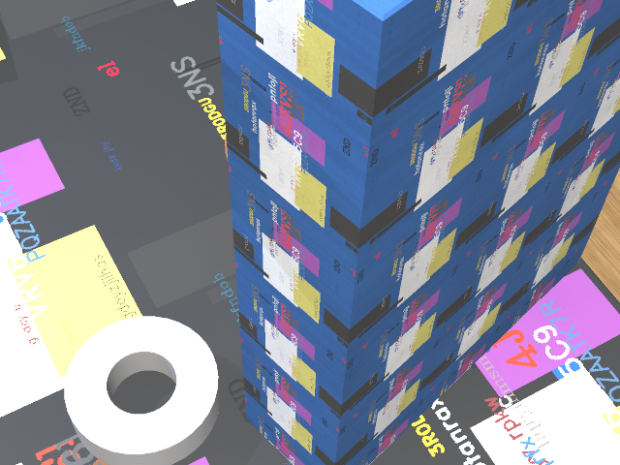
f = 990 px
Operator: What's the depth to the surface at [96, 19]?
Robot: About 62.2 cm
Operator: Measure how much further back the surface at [220, 207] is relative to the surface at [375, 356].
Robot: About 18.2 cm
Operator: Give the depth of the surface at [376, 348] relative to the camera.
Robot: About 35.2 cm
Operator: is the surface at [397, 49] closer than 39 cm to the camera
Answer yes or no.
Robot: Yes
Operator: So how far away from us is the surface at [38, 126] in this picture?
Robot: About 57.0 cm
Operator: Quick one: depth of the surface at [441, 233]?
Robot: About 32.7 cm
